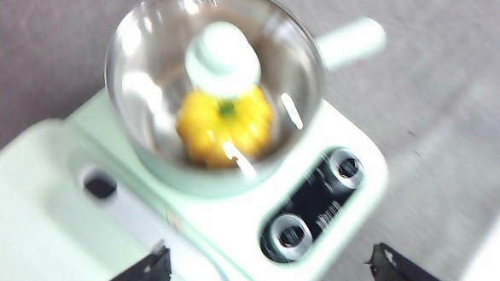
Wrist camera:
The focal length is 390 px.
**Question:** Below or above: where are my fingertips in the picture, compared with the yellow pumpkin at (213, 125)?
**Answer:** Below.

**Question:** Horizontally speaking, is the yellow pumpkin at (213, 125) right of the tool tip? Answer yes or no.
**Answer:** No.

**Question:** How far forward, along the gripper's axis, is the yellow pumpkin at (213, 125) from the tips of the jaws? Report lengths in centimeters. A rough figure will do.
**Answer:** 19 centimeters.

